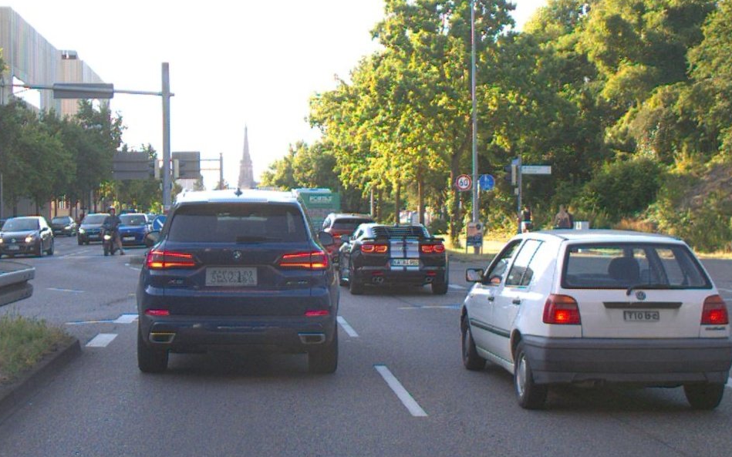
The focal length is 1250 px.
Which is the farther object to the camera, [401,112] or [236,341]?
[401,112]

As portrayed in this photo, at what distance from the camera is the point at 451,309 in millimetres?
20724

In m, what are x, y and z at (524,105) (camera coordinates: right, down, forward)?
(6.13, -4.57, 49.11)

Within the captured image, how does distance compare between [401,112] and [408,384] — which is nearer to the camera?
[408,384]

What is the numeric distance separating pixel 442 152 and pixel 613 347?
4805 centimetres

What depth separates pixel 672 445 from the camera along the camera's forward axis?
8.89 meters

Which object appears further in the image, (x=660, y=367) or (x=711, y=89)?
(x=711, y=89)

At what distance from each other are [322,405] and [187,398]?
118 centimetres

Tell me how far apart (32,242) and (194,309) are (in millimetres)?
35036

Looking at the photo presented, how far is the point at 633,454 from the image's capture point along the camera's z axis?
28.3ft

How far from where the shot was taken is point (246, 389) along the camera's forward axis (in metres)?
11.3

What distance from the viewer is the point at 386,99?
174 ft

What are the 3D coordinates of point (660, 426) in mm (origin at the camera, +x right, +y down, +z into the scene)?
(2223, 1430, 9681)

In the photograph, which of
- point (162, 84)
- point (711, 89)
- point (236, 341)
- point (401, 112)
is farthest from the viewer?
point (401, 112)

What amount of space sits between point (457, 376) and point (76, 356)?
13.4 feet

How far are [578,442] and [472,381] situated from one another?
3149 millimetres

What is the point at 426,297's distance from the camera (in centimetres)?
2380

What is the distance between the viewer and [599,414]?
1019cm

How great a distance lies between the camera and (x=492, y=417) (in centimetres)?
1006

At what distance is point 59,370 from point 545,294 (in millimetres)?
4810

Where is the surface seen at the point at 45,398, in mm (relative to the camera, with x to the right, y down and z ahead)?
(-2789, 1412, 10684)

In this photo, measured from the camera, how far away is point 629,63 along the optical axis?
6375 centimetres

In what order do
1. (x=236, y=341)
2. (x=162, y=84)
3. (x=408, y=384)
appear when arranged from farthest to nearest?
(x=162, y=84) > (x=408, y=384) > (x=236, y=341)
